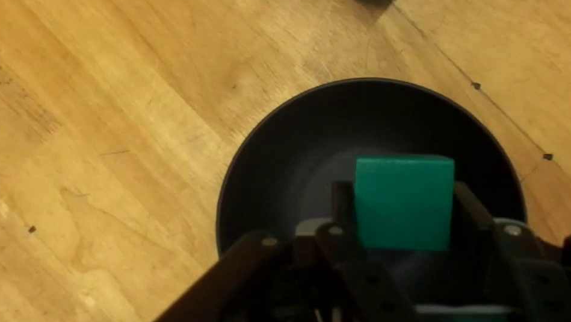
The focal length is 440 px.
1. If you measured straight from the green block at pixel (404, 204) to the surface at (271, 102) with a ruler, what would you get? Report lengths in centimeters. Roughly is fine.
about 18 cm
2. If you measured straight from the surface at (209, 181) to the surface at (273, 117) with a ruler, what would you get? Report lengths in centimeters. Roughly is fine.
about 10 cm
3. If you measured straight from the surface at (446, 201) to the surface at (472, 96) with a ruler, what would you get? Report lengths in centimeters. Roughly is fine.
about 17 cm
